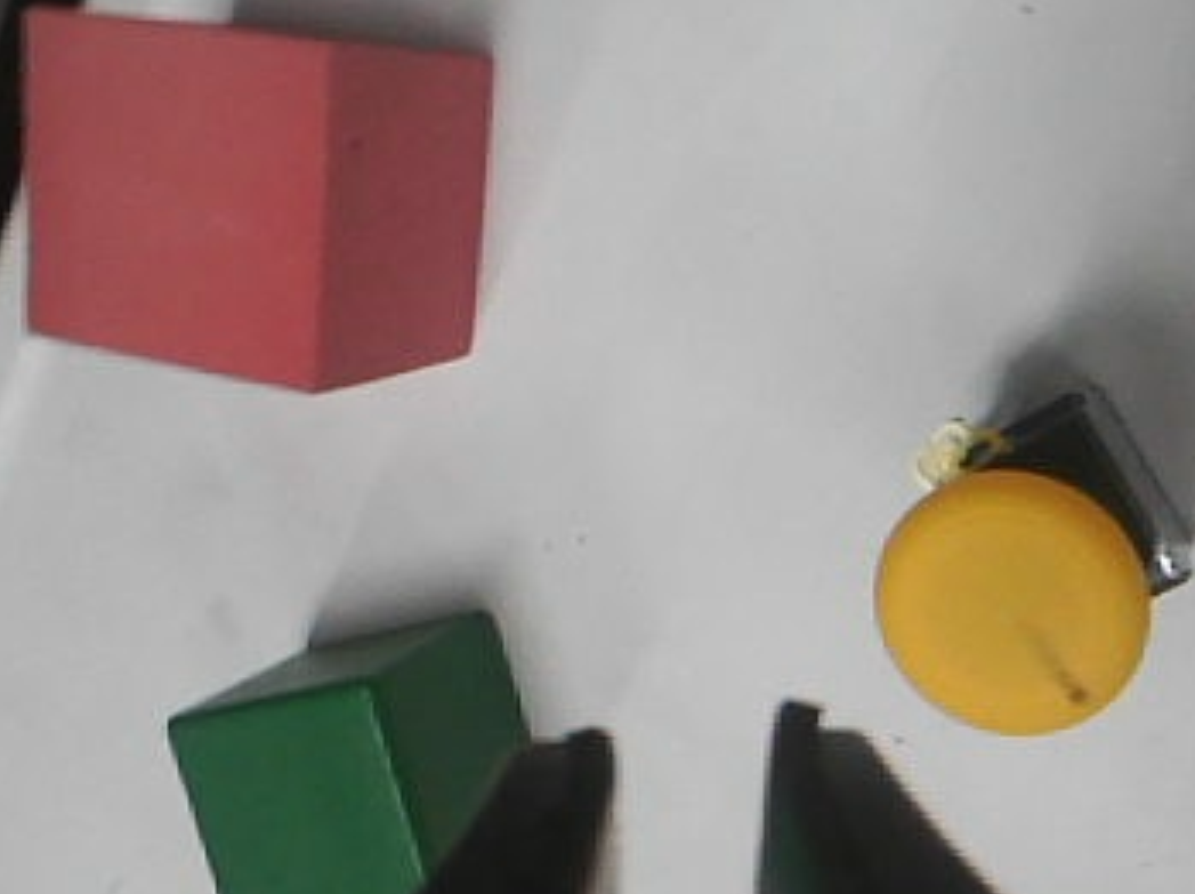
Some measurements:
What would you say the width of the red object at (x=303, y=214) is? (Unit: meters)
0.056 m

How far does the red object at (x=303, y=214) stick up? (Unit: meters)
0.060 m

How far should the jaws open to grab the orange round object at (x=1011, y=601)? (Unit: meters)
0.037 m

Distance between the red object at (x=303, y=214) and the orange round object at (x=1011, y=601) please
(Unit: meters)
0.131 m

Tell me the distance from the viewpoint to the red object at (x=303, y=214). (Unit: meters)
0.276 m

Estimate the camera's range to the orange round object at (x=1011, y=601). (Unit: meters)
0.229 m

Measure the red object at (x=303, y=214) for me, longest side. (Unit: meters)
0.080 m

